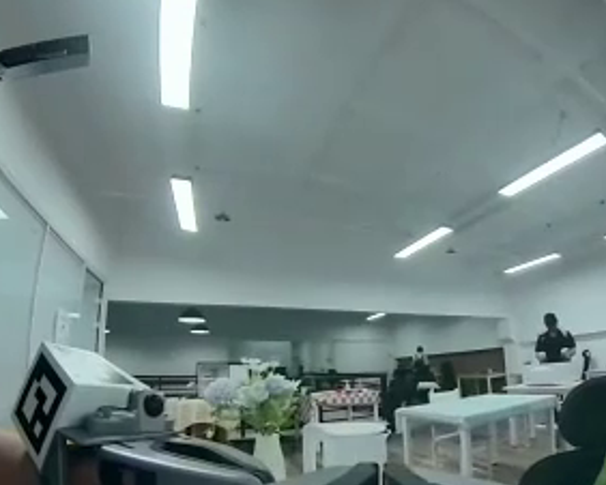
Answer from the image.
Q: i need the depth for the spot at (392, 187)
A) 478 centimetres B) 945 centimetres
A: A
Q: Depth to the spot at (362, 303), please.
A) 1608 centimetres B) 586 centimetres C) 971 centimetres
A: B
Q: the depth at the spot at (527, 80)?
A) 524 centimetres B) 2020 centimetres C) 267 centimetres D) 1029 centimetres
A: C
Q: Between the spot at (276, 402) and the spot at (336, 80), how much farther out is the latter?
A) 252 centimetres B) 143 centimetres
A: A
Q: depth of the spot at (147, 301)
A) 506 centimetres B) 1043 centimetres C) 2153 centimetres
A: A
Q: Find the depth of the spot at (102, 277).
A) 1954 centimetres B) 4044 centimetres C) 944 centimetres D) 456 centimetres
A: D
